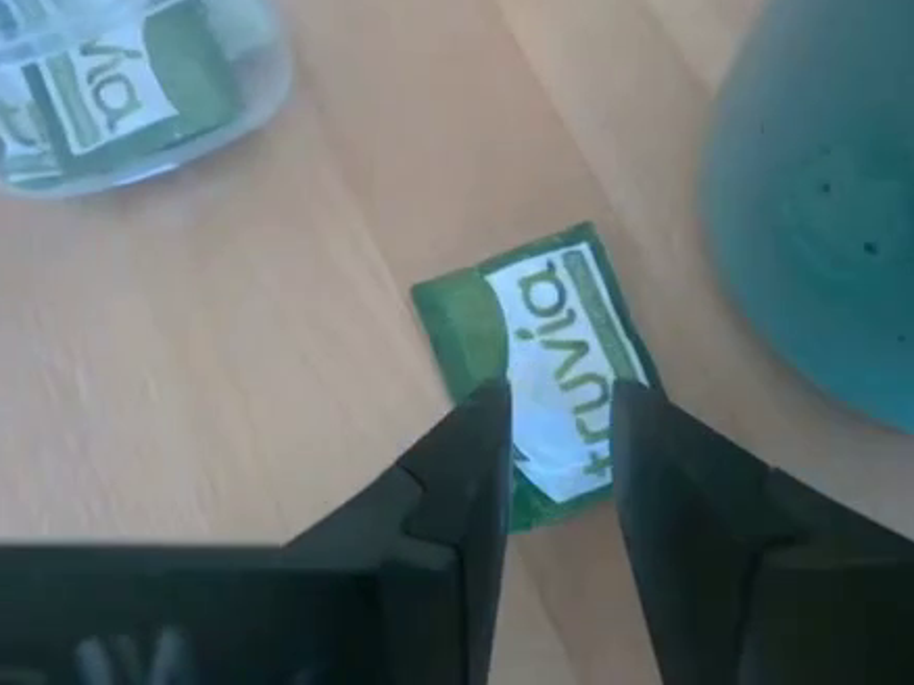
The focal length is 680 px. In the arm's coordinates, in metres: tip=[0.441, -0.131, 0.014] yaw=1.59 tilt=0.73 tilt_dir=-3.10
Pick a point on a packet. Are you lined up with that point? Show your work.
Packet: at (558, 454)
Going straight down, the gripper lands at: (552, 442)
Gap right in the picture: about 0.002 m
Gap up in the picture: about -0.002 m
Picture right, in the arm's axes = (cos(yaw), sin(yaw)) = (cos(1.59), sin(1.59)) = (-0.019, 1.000)
Picture up, in the arm's axes = (-sin(yaw), cos(yaw)) = (-1.000, -0.019)
Move = gap right * picture right + gap up * picture up = 0.002 * (-0.019, 1.000) + (-0.002) * (-1.000, -0.019) = (0.002, 0.002) m
New position = tip + move = (0.441, -0.131) + (0.002, 0.002) = (0.443, -0.129) m
Length of the move = sqrt(0.002^2 + 0.002^2) = 0.003 m
Lined up (within 0.02 m)? 0.003 < 0.02, so yes
